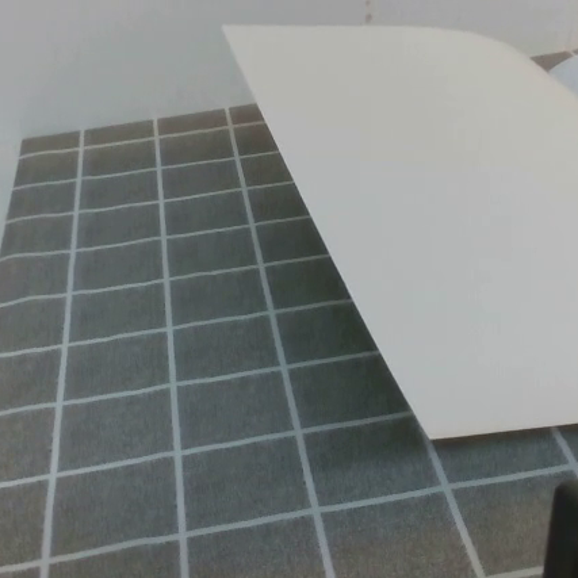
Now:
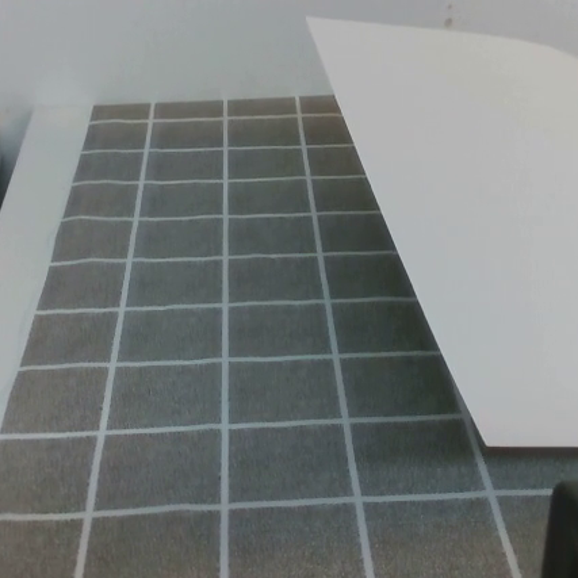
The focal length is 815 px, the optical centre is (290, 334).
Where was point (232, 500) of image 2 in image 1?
[189, 528]
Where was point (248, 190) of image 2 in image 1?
[184, 208]
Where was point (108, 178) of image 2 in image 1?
[42, 212]
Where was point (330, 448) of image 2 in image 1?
[285, 462]
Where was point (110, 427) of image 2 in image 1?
[61, 468]
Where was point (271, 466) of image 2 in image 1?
[226, 488]
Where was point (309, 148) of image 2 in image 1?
[242, 158]
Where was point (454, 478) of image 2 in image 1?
[409, 476]
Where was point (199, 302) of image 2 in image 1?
[143, 329]
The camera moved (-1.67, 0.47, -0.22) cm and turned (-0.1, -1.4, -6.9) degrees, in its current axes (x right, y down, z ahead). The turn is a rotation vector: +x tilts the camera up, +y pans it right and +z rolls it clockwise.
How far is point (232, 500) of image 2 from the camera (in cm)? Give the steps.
Same point in image 1: (189, 528)
Lens distortion: small
With the camera's turn undone = (189, 528) rotated by (0.1, 1.4, 6.9) degrees = (187, 514)
Shift in x = 187 - 232 = -45 px
Pixels from centre = 187 - 290 = -103 px
Depth = (focal length * move right - pixels from centre * move ahead) / shift = (815 * (-1.67) - (-103) * (-0.22)) / (-45) = (-1361.05 - 22.66) / (-45) = -1383.71 / (-45) = 30.7 cm
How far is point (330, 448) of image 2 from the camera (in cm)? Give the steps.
Same point in image 1: (285, 462)
Lens distortion: small
With the camera's turn undone = (285, 462) rotated by (0.1, 1.4, 6.9) degrees = (290, 460)
Shift in x = 290 - 330 = -40 px
Pixels from centre = 290 - 290 = 0 px
Depth = (focal length * move right - pixels from centre * move ahead) / shift = (815 * (-1.67) - 0 * (-0.22)) / (-40) = (-1361.05 - 0) / (-40) = -1361.05 / (-40) = 34.0 cm
